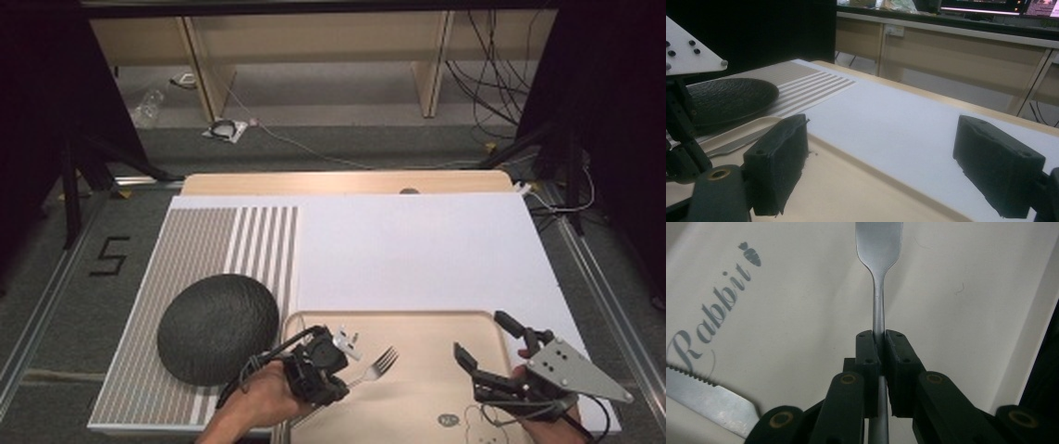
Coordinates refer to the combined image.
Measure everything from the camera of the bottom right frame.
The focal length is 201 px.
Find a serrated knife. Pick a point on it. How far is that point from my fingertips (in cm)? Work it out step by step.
Where the fingertips would meet: pixel (880, 344), depth ≈ 11.2 cm
Serrated knife: pixel (708, 396), depth ≈ 12.7 cm
Forward = object depth - fingertip depth = 12.7 - 11.2 = 1.5 cm
Right of the fingertips ≈ -10.9 cm
Down from the fingertips ≈ 3.4 cm
Straight-line distance = √(forward² + right² + down²) = √(1.5² + (-10.9)² + 3.4²) = 11.5 cm
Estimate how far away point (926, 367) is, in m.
0.150
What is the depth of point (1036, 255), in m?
0.172
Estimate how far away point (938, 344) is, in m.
0.153
